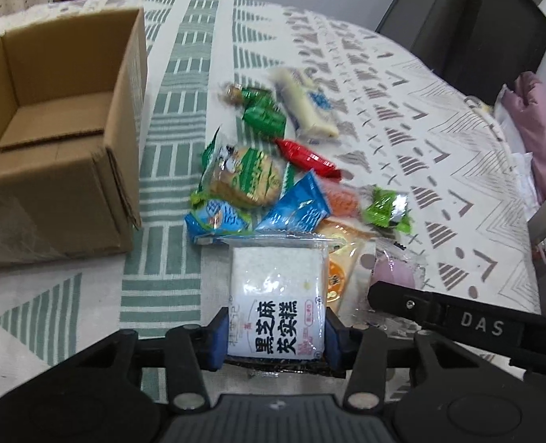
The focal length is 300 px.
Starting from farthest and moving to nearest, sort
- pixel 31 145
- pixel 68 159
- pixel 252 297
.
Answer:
pixel 31 145
pixel 252 297
pixel 68 159

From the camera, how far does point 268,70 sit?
347mm

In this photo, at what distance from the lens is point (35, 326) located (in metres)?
0.140

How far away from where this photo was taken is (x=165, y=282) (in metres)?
0.184

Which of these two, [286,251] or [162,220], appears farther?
[162,220]

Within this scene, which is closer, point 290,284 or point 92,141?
point 290,284

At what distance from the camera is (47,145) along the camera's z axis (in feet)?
0.662

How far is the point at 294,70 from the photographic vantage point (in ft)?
1.043

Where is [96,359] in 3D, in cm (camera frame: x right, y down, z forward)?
(-5.4, 4.1, 7.2)

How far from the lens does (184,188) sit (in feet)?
0.735

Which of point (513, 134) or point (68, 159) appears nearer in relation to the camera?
point (68, 159)

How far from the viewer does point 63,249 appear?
0.476 ft

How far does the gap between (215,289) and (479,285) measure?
263 millimetres

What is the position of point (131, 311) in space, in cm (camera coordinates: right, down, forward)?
(-9.0, 5.6, 16.8)

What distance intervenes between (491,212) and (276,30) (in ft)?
1.395

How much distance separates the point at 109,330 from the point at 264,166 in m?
0.164

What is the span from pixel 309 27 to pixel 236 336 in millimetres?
530

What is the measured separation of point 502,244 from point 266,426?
14.88 inches

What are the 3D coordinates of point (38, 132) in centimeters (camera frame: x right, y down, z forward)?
(-21.8, -8.8, 20.5)

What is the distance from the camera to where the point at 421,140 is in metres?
0.357

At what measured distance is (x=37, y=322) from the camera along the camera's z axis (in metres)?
0.141

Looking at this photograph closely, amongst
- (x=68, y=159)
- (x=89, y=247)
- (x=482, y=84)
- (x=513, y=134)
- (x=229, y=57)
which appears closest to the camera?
(x=68, y=159)

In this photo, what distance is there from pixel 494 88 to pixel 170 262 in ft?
2.599
